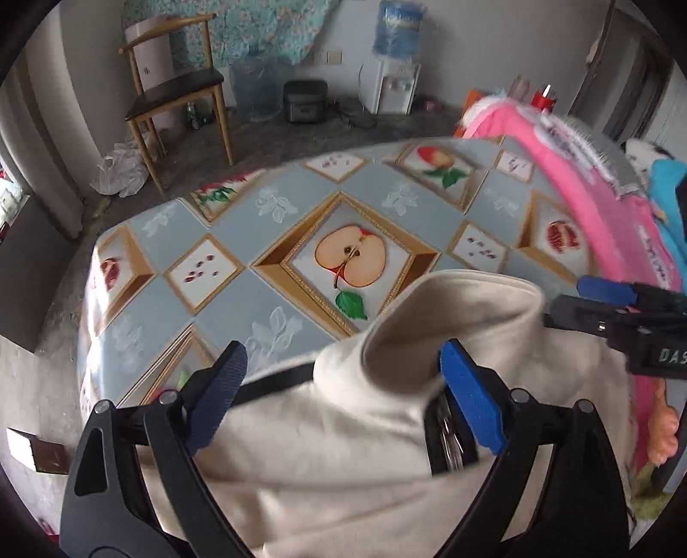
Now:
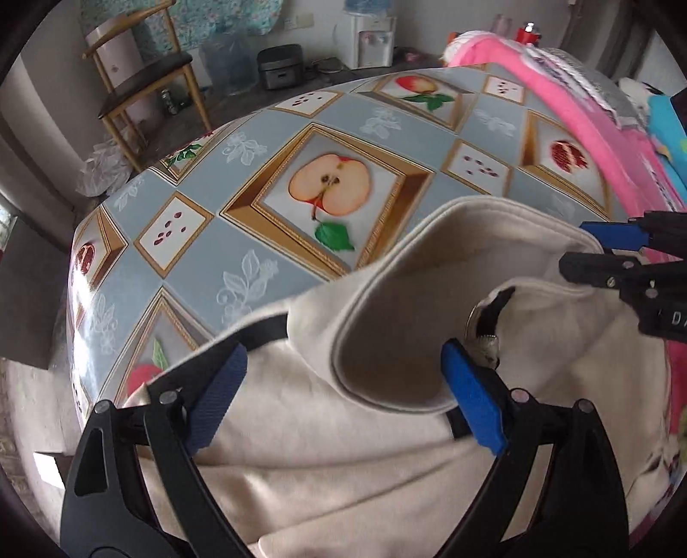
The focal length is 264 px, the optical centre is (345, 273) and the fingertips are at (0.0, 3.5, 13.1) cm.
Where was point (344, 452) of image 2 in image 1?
[343, 479]
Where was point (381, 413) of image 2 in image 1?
[376, 451]
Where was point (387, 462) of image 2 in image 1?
[376, 489]
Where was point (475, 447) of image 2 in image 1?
[451, 479]
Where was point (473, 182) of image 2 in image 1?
[472, 263]
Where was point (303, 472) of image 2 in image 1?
[309, 492]
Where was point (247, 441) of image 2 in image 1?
[263, 465]
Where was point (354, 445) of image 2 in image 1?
[351, 474]
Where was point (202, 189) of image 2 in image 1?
[234, 237]
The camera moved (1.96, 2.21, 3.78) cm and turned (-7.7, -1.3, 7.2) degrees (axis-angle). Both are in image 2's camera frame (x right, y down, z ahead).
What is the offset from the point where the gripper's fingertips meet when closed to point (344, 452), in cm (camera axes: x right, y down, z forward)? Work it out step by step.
Match in image 1: (343, 479)
Lens distortion: too large to triangulate
Estimated depth ≈ 12.0 cm
Right of the camera ≈ 0.0 cm
Down from the camera ≈ 9.8 cm
From the fingertips = (right, down, depth) − fingertips = (0.0, 9.8, 12.0) − (0.0, 3.5, 13.1) = (0.0, 6.3, -1.1) cm
Is that point where the fingertips would close? no
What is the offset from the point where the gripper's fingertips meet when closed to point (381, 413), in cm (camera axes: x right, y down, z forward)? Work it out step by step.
Match in image 1: (376, 451)
Lens distortion: too large to triangulate
Estimated depth ≈ 12.9 cm
Right of the camera ≈ 2.0 cm
Down from the camera ≈ 7.7 cm
From the fingertips = (right, down, depth) − fingertips = (2.0, 7.7, 12.9) − (0.0, 3.5, 13.1) = (2.0, 4.2, -0.2) cm
Is that point where the fingertips would close? no
